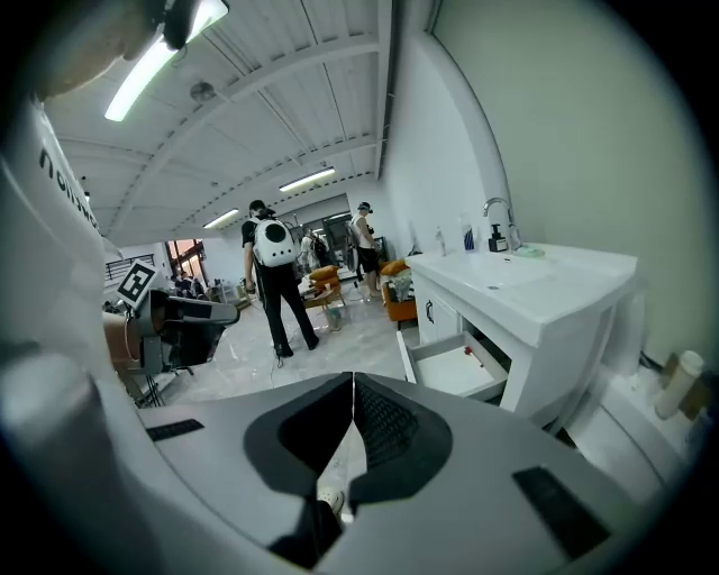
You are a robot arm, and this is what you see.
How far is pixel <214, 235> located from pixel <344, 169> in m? 4.05 metres
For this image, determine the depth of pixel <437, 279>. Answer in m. 0.59 metres
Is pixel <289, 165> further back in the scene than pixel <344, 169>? no
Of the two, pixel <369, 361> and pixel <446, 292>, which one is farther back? pixel <369, 361>
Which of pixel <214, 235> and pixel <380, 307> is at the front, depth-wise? pixel <380, 307>
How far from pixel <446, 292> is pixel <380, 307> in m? 1.89 metres
